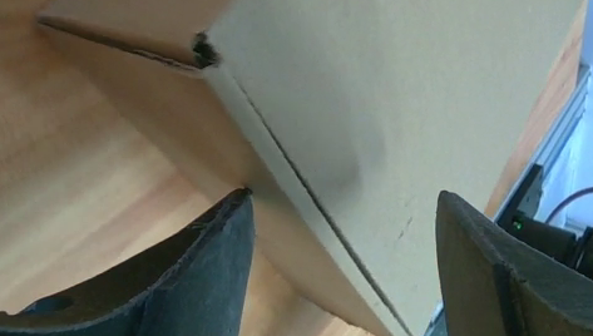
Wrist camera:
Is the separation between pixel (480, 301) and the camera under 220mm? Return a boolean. true
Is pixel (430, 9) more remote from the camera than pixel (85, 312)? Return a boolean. true
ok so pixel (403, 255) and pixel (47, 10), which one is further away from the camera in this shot pixel (403, 255)
